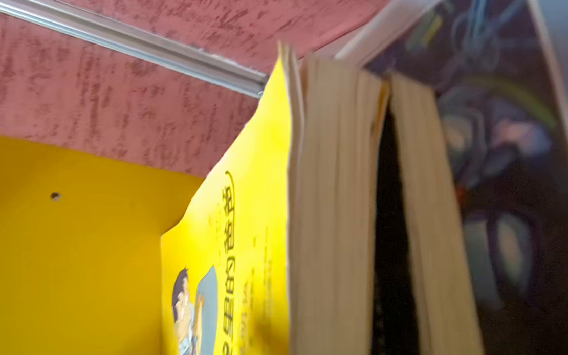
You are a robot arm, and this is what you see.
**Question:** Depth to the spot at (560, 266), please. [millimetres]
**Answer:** Seen from the camera, the spot at (560, 266) lies at a depth of 79 mm.

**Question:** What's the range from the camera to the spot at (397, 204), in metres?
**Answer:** The camera sees the spot at (397, 204) at a depth of 0.10 m.

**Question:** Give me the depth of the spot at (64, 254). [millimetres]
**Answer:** The spot at (64, 254) appears at a camera distance of 222 mm.

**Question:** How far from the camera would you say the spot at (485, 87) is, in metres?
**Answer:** From the viewpoint of this photo, the spot at (485, 87) is 0.10 m away.

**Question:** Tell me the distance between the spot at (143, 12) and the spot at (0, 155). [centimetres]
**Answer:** Taking depth into account, the spot at (143, 12) and the spot at (0, 155) are 36 cm apart.

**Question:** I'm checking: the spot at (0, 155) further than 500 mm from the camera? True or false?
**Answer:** False

